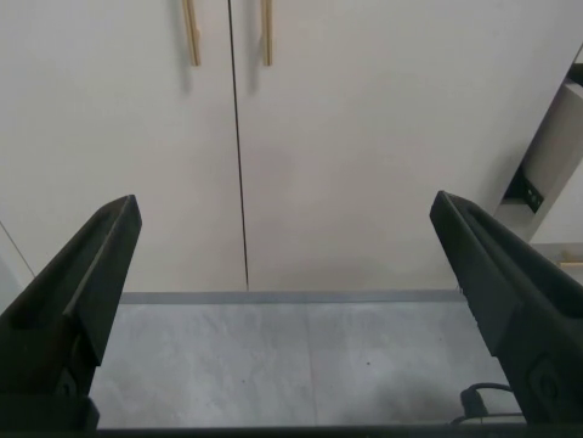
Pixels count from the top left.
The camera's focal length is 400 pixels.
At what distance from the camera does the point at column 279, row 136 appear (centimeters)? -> 54.1 centimeters
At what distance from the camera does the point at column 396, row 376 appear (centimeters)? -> 76.5 centimeters
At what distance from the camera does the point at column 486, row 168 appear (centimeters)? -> 60.2 centimeters
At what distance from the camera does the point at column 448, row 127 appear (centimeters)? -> 55.0 centimeters
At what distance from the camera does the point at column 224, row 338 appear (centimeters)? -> 79.9 centimeters
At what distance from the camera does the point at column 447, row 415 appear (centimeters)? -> 72.2 centimeters
